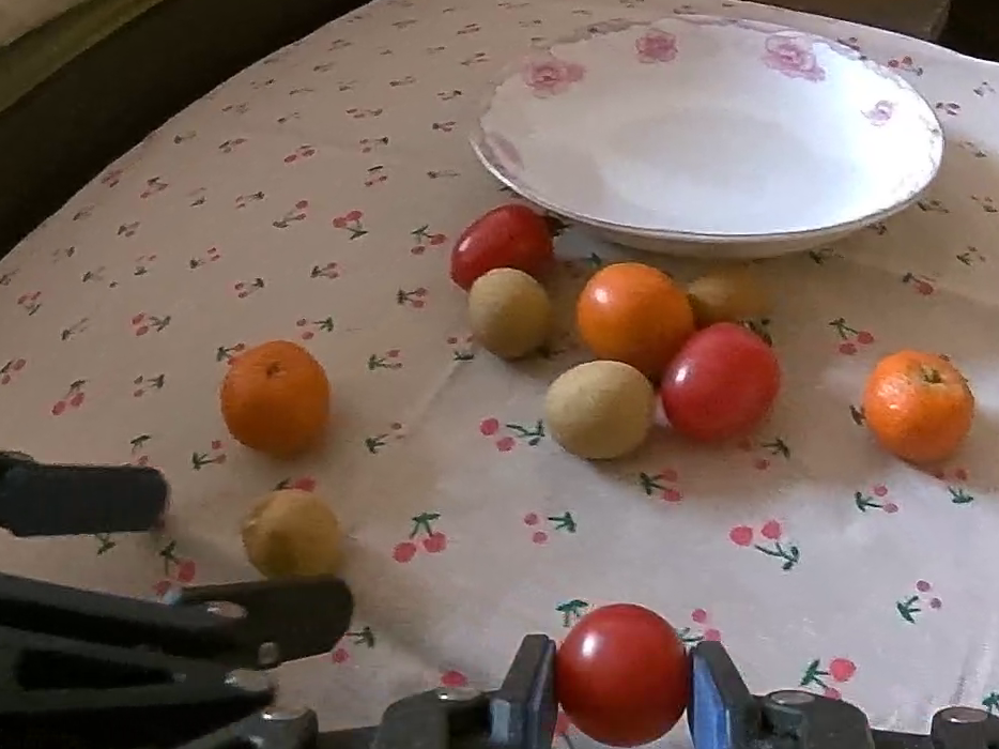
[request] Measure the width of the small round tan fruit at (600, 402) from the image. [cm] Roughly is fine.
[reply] Around 3 centimetres, I'd say.
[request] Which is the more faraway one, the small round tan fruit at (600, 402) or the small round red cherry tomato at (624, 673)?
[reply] The small round tan fruit is further away.
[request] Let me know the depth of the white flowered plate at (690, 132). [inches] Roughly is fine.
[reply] 13 inches from the camera.
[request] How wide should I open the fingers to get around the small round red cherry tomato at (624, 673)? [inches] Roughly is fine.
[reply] That'd be about 1 inch.
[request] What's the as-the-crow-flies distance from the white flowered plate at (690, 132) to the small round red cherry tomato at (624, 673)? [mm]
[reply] It's about 262 millimetres.
